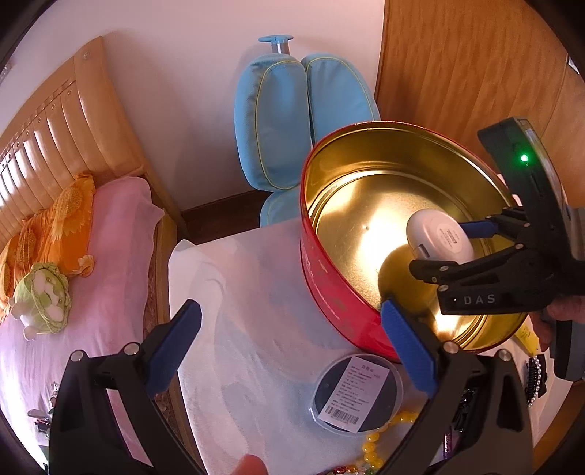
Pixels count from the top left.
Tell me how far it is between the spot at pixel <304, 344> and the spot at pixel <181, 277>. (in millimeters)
Straight line: 148 mm.
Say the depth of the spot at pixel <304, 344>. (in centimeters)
Looks like 18.5 cm.
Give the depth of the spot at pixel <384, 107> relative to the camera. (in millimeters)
I'd say 843 mm.
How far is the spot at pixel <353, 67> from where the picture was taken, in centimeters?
Depth: 46.7 cm.
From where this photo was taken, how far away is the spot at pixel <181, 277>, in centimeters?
Looks like 22.4 cm.
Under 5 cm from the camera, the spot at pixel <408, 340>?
no
